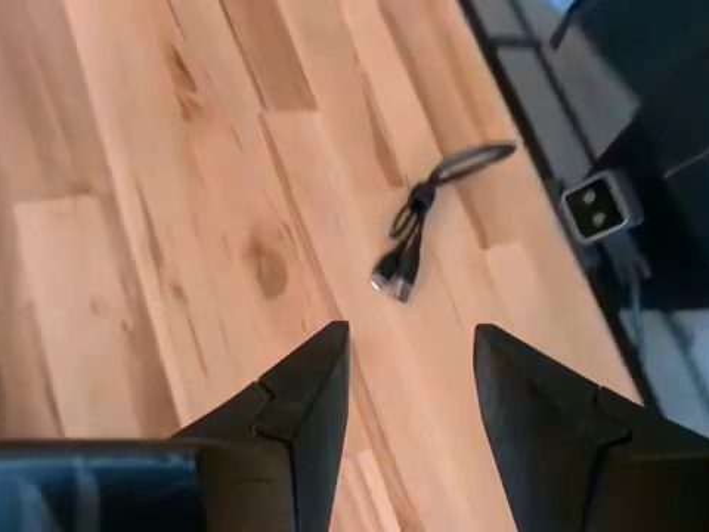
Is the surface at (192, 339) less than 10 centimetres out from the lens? no
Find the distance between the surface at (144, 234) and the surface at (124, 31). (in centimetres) 12.9 centimetres
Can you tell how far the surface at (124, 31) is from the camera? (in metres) 0.285 metres
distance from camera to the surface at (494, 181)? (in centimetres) 37.7 centimetres
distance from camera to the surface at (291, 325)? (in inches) 10.4 inches
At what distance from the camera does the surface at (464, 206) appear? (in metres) 0.353 metres
